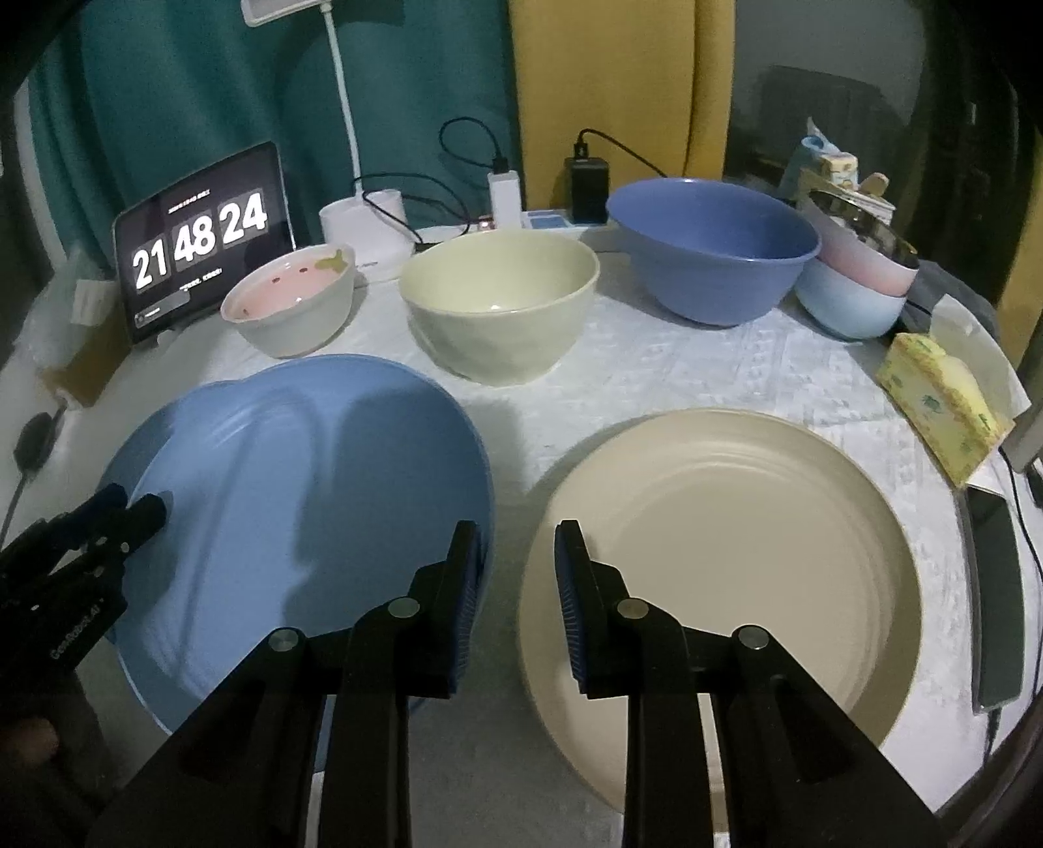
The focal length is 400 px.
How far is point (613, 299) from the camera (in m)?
0.313
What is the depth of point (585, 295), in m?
0.203
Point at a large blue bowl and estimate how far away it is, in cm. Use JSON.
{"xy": [725, 231], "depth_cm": 29.3}
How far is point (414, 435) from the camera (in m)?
0.172
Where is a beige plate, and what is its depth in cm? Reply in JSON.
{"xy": [729, 519], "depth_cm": 17.5}
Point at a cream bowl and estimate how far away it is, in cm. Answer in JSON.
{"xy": [508, 299], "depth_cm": 28.8}
